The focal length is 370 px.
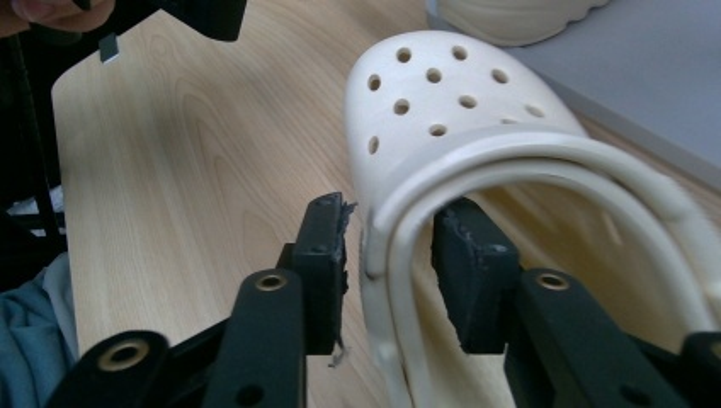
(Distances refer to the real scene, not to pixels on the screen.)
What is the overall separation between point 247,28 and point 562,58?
0.265 m

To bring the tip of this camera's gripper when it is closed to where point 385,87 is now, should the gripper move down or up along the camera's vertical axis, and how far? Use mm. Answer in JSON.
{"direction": "up", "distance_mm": 56}

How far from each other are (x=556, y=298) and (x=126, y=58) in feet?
1.460

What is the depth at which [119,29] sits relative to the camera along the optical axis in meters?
0.421

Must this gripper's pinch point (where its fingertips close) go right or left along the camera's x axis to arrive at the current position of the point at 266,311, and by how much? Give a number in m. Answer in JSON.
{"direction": "left", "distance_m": 0.025}

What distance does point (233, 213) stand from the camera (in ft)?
0.770

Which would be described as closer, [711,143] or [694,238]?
[694,238]

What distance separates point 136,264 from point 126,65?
0.784 feet

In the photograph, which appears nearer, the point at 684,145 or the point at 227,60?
the point at 684,145

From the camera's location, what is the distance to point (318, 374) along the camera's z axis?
17.2 cm

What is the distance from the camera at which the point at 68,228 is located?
0.901 feet

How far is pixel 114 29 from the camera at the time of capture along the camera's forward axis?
0.420m

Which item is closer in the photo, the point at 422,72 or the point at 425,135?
the point at 425,135

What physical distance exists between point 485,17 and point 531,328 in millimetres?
194

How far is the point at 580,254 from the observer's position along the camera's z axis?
0.398ft

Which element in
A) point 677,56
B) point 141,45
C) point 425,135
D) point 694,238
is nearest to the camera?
point 694,238

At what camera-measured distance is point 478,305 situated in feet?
0.244

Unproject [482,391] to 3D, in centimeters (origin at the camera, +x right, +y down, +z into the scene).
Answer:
(5.0, 7.7, 15.0)

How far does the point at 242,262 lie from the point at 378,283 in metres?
0.139

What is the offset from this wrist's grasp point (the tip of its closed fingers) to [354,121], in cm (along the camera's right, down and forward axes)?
(-1.1, -4.2, 4.8)

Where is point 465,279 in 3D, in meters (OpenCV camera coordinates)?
(0.022, 0.016, 0.077)

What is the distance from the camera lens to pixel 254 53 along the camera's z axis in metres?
0.314

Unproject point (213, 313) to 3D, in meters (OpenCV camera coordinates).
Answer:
(-0.081, 0.061, 0.204)

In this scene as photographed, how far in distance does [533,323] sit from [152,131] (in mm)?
322

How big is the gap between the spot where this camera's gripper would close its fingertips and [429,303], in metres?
0.076

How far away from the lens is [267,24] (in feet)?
1.081

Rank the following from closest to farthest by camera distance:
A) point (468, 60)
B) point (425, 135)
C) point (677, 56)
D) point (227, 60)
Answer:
point (425, 135)
point (468, 60)
point (677, 56)
point (227, 60)
